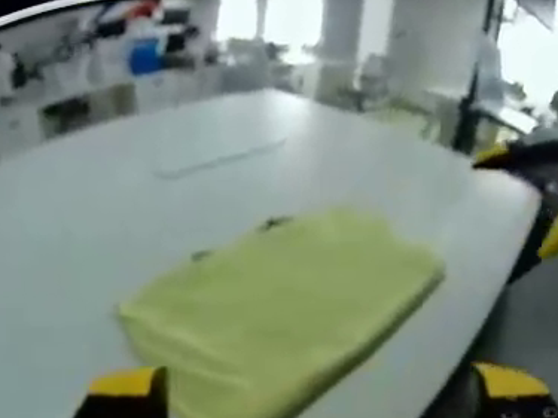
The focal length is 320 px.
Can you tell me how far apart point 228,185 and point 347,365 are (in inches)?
15.42

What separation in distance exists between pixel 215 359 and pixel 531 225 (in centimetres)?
63.3

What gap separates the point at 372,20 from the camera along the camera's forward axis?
12.406 ft

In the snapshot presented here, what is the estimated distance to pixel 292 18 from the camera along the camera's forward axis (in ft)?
14.99

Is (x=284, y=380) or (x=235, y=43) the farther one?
(x=235, y=43)

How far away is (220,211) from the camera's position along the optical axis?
1.626 feet

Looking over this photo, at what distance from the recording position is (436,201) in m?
0.55

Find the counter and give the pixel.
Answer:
[6,262]

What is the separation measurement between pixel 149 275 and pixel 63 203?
1.034ft

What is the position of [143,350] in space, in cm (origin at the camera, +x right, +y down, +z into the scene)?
(-13.7, 13.3, 26.9)

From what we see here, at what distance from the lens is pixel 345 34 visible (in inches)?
159.78

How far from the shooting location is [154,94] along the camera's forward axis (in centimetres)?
221.4

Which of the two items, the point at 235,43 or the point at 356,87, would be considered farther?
the point at 356,87

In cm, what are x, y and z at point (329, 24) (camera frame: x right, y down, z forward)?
(67.3, -280.1, 417.1)

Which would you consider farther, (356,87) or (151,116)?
(356,87)

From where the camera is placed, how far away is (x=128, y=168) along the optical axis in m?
0.63

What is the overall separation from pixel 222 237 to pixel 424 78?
4.67 m

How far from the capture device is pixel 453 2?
332.2 centimetres
